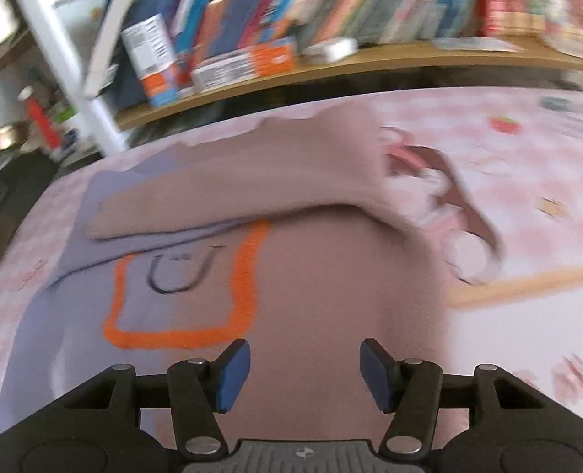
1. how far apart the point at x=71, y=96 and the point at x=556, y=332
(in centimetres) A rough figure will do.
65 centimetres
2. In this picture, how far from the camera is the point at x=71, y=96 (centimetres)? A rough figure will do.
43 centimetres
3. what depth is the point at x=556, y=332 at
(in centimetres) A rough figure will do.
16 centimetres
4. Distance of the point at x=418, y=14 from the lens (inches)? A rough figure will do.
16 inches
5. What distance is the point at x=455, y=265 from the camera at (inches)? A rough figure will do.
8 inches
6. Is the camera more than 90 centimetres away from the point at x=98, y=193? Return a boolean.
false
